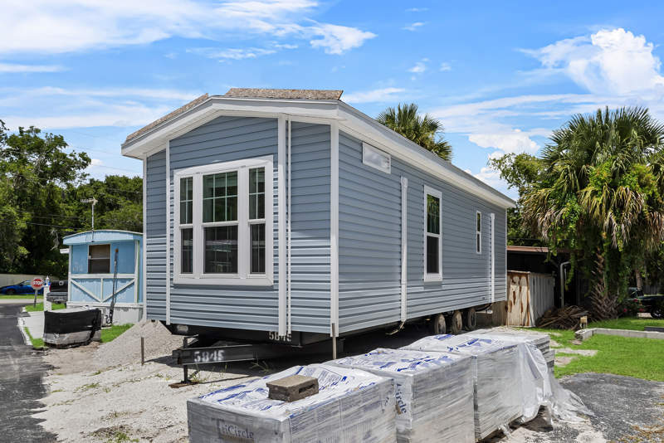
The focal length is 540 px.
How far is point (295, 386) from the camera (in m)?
3.416
